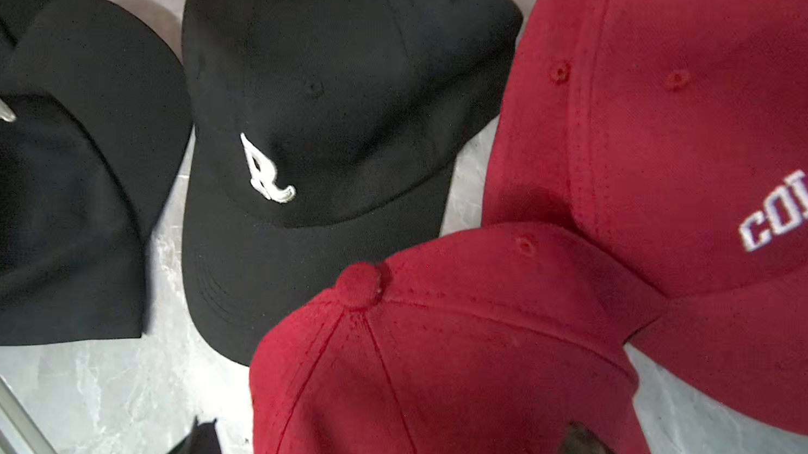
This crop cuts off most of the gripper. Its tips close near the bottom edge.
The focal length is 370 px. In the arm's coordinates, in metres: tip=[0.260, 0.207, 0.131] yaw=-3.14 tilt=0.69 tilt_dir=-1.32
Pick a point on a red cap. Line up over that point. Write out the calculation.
Red cap: at (423, 381)
Going straight down, the gripper lands at: (400, 428)
Offset right in the image ≈ 0.006 m
Offset up in the image ≈ 0.012 m
Image right, in the arm's axes = (cos(yaw), sin(yaw)) = (cos(-3.14), sin(-3.14)) = (-1.000, -0.002)
Image up, in the arm's axes = (-sin(yaw), cos(yaw)) = (0.002, -1.000)
Move = offset right * image right + offset up * image up = 0.006 * (-1.000, -0.002) + 0.012 * (0.002, -1.000) = (-0.006, -0.012) m
Goal = tip + move = (0.260, 0.207) + (-0.006, -0.012) = (0.254, 0.195) m
Length of the move = sqrt((-0.006)^2 + (-0.012)^2) = 0.013 m
Lined up to begin with (within 0.02 m)? 0.013 < 0.02, so yes
